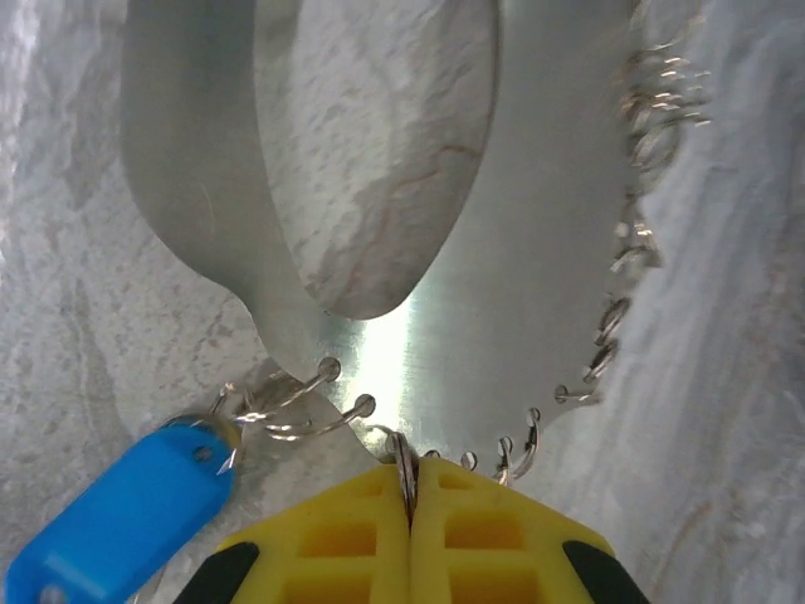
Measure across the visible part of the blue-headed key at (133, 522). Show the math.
True size ≈ 2.0 cm
Edges: (94, 480), (168, 559)
Size in pixels = √((168 − 94)² + (559 − 480)²) = 108 px
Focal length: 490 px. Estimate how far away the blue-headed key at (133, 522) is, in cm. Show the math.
Distance = focal length × true size ÷ size in pixels = 490 × 2.0 ÷ 108 = 9.1 cm
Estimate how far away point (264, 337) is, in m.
0.108
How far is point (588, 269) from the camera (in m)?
0.136
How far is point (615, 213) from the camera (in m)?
0.139
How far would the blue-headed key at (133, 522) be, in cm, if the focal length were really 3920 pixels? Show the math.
Distance = focal length × true size ÷ size in pixels = 3920 × 2.0 ÷ 108 = 72.6 cm
